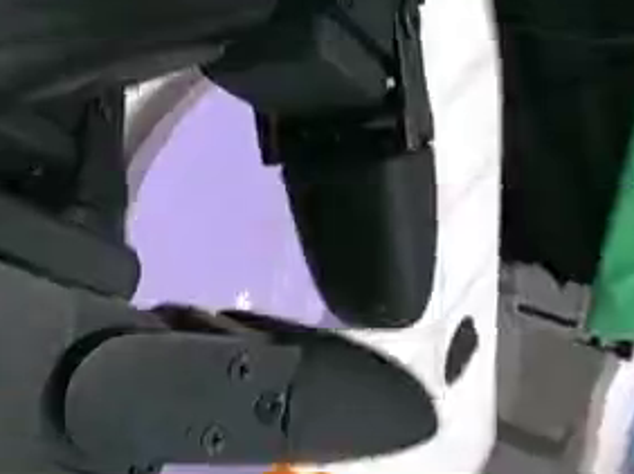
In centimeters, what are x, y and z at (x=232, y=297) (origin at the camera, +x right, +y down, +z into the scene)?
(-3.8, 2.7, 39.4)

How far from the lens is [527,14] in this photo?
2.601 ft

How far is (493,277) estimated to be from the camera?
744 millimetres

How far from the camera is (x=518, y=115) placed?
85.1 centimetres

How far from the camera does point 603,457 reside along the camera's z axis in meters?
1.12

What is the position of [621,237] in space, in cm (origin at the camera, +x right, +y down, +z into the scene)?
(29.2, 0.0, 86.0)

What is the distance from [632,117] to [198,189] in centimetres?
56.7

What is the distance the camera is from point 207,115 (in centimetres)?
34.3

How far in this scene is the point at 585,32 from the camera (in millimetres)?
782

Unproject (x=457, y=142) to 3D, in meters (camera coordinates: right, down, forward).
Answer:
(0.095, -0.064, 0.606)

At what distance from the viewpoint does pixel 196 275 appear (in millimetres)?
364

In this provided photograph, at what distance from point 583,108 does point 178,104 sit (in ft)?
1.89

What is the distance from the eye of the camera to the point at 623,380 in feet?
3.53

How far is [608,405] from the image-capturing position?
1.04 m
